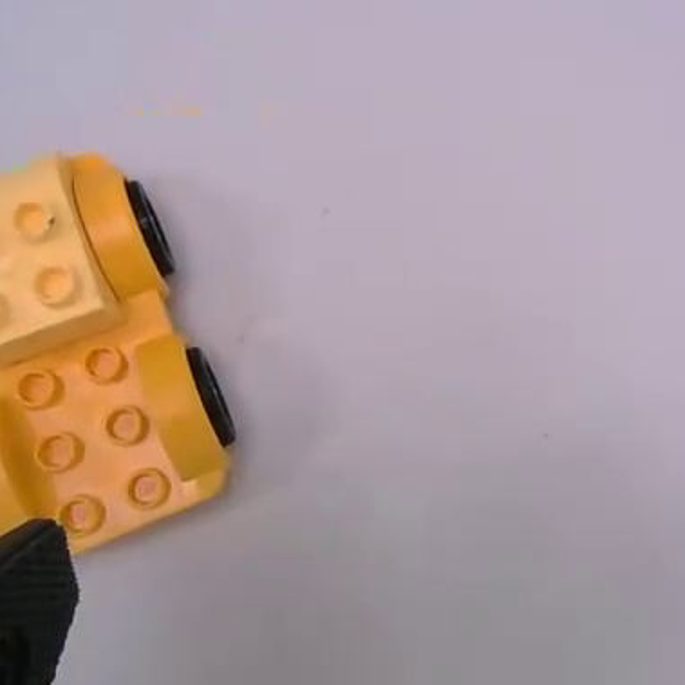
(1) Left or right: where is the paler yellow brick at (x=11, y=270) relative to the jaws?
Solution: In the photo, the paler yellow brick at (x=11, y=270) is found to the left of the gripper.
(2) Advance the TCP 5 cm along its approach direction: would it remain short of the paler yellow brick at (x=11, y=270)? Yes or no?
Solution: Yes.
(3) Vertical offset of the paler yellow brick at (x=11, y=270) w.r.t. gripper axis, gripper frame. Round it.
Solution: For the arm to point straight at the paler yellow brick at (x=11, y=270), its up/down shift in the gripper's own frame is 1 cm up.
